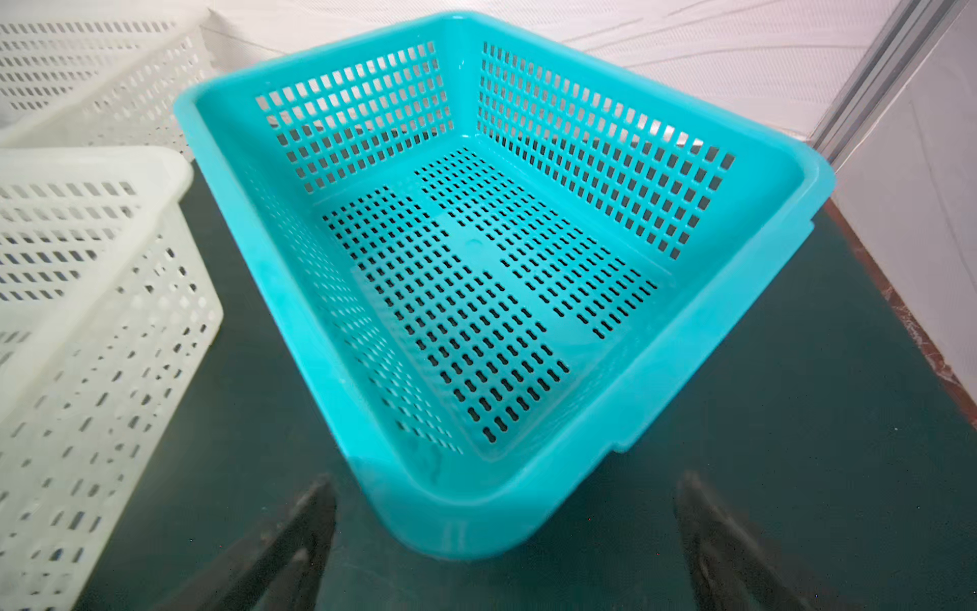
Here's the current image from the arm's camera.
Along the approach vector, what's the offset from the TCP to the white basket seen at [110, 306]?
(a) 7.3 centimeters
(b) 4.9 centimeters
a
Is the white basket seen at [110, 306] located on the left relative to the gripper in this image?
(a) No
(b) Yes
b
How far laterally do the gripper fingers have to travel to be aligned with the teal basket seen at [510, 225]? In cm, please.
0.7 centimeters to the right
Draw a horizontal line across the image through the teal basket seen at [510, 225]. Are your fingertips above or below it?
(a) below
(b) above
a
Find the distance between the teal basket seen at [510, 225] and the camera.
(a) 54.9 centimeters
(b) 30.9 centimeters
b
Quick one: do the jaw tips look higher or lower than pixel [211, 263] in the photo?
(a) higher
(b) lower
b
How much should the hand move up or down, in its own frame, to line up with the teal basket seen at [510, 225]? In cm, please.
0.4 centimeters up
